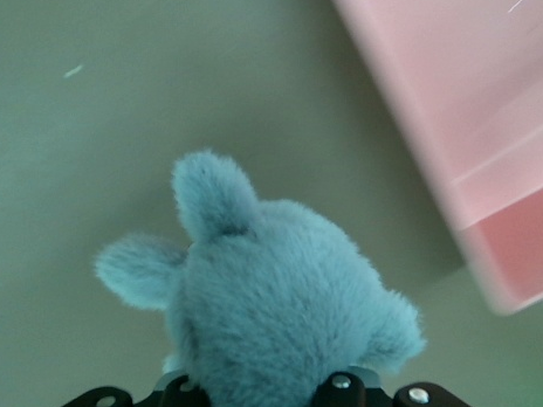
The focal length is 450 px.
The surface at (47,83) is at a depth of 13.1 inches.
The distance separating the surface at (198,401) and the surface at (100,248) is roughly 12.0 inches.
As the crow flies, the surface at (355,2) to the surface at (159,146) is 7.1 inches.
The z-distance from the camera to the surface at (406,262) is 15.7 inches.
Relative to the camera, the surface at (410,220) sits at a depth of 15.0 inches.
The surface at (159,146) sits 14.0 inches from the camera.
